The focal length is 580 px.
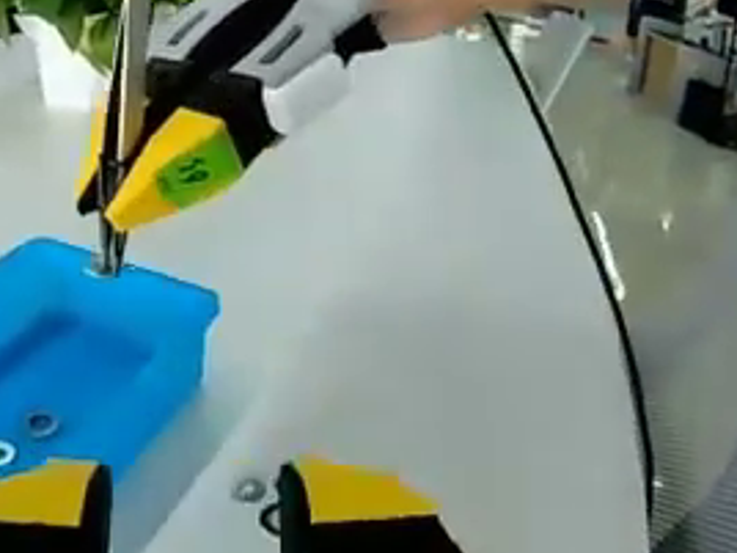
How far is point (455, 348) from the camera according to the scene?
0.364 m

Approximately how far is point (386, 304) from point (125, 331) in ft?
0.570

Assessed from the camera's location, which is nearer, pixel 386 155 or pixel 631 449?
pixel 631 449

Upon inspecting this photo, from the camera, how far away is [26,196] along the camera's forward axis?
0.438 metres

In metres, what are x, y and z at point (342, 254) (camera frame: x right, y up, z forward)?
(-0.020, 0.017, 0.445)

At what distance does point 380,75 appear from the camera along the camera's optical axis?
105.6 centimetres

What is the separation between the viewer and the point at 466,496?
0.266m

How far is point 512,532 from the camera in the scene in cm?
25.0

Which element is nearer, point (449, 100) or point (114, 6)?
point (114, 6)

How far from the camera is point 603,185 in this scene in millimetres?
3136

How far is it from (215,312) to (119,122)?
0.122 m

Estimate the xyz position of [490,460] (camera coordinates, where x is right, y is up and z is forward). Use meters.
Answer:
(0.067, -0.094, 0.287)

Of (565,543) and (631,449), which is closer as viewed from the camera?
(565,543)

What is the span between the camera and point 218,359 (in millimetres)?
317

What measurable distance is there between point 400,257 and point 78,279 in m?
0.245

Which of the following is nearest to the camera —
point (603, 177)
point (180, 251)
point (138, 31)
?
point (138, 31)

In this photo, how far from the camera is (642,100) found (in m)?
5.203

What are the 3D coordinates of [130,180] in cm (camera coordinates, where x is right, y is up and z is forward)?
(-7.6, 3.1, 17.4)

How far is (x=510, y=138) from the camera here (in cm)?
79.1

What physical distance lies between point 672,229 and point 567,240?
8.787 feet

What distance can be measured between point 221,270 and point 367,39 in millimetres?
221

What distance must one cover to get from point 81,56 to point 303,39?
1.842 ft

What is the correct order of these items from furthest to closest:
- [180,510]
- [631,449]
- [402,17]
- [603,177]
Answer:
[603,177] → [631,449] → [402,17] → [180,510]
